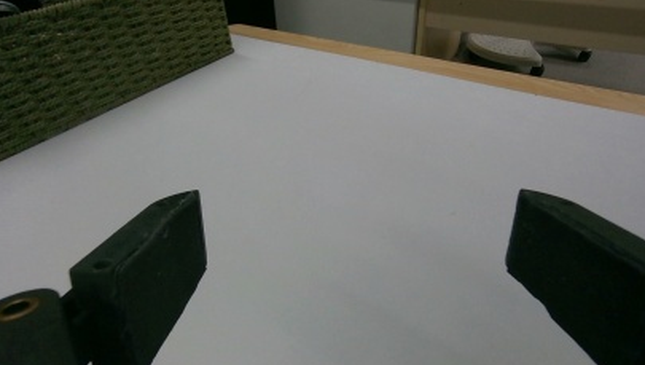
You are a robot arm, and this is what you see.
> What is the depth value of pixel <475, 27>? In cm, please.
132.0 cm
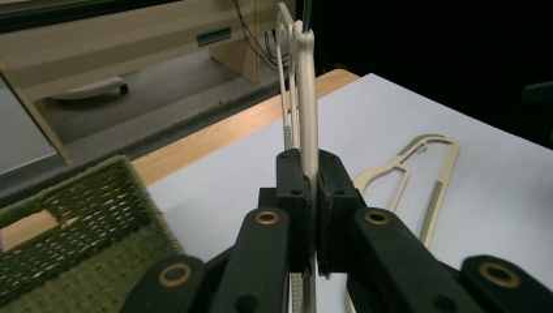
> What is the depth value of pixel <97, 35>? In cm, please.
116.8 cm
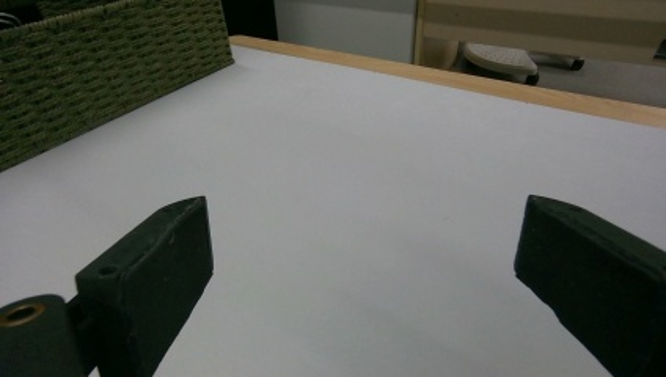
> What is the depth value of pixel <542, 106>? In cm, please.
42.0 cm
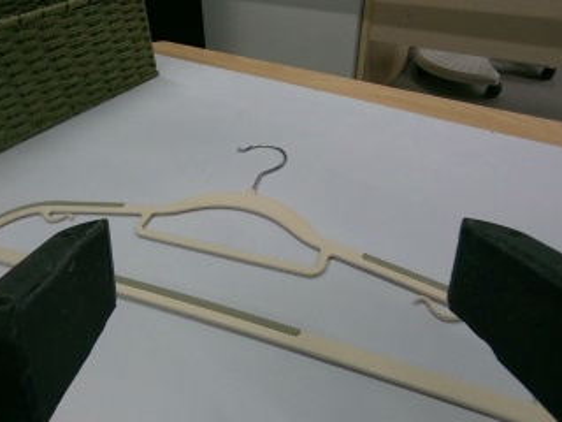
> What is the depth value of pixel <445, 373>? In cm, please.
21.5 cm
